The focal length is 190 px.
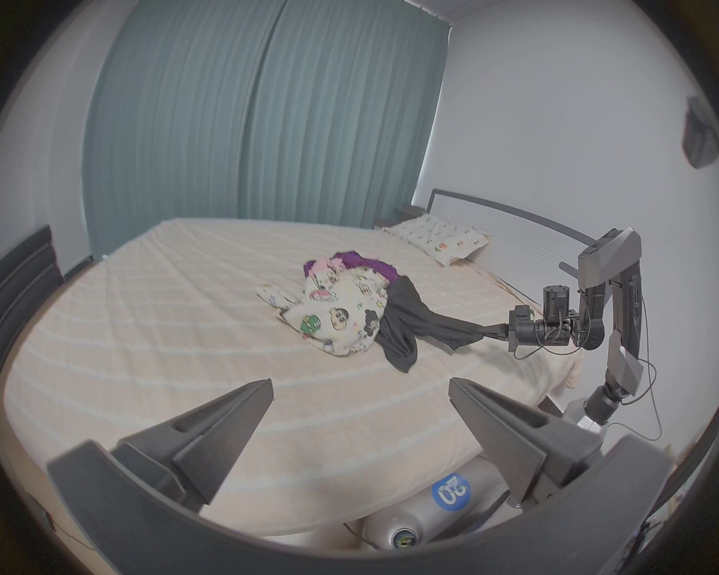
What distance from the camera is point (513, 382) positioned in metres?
0.371

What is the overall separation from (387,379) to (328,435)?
153mm

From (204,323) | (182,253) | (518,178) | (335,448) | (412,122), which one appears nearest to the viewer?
(335,448)

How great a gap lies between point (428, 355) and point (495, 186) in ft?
4.091

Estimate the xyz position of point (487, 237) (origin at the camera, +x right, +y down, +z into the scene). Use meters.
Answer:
(0.824, -0.318, 1.093)

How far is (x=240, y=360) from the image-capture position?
30.5 centimetres

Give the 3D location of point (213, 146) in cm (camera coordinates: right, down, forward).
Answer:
(-108.4, -104.9, 103.0)

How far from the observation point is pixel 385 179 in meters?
1.700

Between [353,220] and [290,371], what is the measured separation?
5.473 ft

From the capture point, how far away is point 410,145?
1.581 meters

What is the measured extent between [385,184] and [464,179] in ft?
2.470

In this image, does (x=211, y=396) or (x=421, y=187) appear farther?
(x=421, y=187)

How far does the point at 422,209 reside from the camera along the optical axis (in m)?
1.694

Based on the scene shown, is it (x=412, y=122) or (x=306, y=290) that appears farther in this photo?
(x=412, y=122)

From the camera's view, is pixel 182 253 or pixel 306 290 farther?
pixel 182 253

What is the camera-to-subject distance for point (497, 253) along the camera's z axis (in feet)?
3.386

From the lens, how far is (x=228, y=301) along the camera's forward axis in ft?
1.408

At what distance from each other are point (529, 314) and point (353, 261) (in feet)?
1.681

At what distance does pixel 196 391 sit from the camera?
0.740 ft

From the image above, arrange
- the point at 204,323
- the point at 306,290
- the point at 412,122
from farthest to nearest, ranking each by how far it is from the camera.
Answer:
the point at 412,122 → the point at 306,290 → the point at 204,323

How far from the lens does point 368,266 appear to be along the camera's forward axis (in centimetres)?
66.3

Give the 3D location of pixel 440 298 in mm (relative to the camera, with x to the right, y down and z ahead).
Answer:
(301, 40, 692)

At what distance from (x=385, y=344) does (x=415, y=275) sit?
506 millimetres
